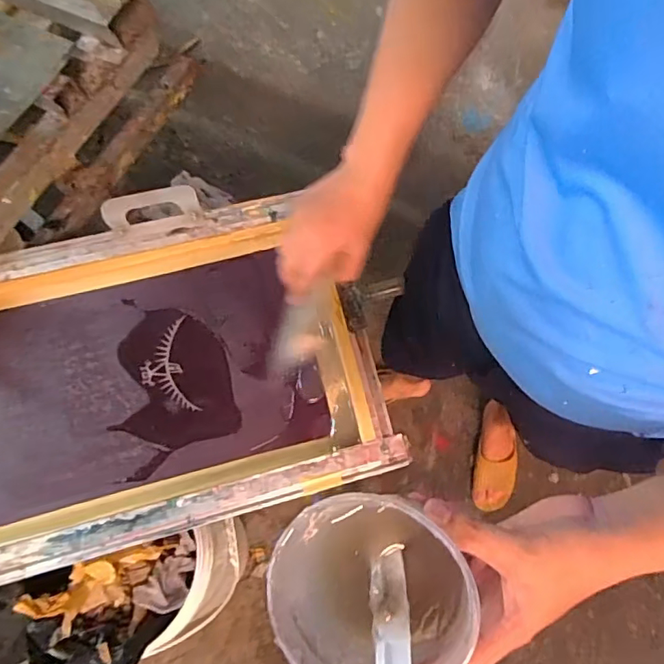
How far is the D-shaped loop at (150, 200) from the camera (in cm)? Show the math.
Opposite edges: (104, 222), (199, 203)
Real span ~ 12.7 cm
Span in the image = sqrt((199 - 104)**2 + (222 - 203)**2) = 97 px
Focal length ~ 530 px
Distance from the camera = focal length * real span / span in the image = 530 * 12.7 / 97 = 69.4 cm
